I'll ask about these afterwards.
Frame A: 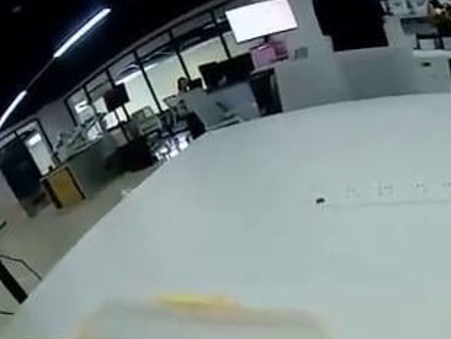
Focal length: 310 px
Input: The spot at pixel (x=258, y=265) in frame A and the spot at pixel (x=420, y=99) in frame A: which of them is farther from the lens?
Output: The spot at pixel (x=420, y=99) in frame A.
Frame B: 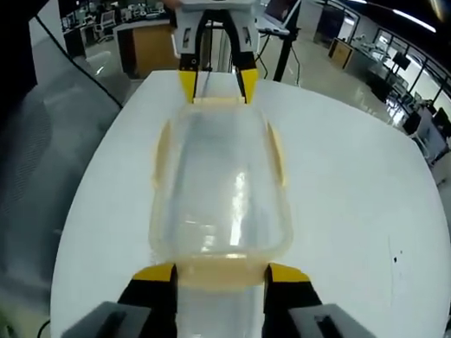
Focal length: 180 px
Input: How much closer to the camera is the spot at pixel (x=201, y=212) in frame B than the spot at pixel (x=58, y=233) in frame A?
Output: 3340 millimetres.
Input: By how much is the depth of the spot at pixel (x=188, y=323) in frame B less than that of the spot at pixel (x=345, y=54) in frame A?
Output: 697 millimetres.
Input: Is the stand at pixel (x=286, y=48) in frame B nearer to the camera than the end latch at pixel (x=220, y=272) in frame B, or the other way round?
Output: The end latch.
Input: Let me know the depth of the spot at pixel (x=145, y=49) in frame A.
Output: 5374 millimetres.
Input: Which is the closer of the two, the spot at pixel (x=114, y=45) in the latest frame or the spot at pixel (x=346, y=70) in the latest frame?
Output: The spot at pixel (x=114, y=45) in the latest frame.
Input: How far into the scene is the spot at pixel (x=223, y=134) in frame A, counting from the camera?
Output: 979 millimetres.
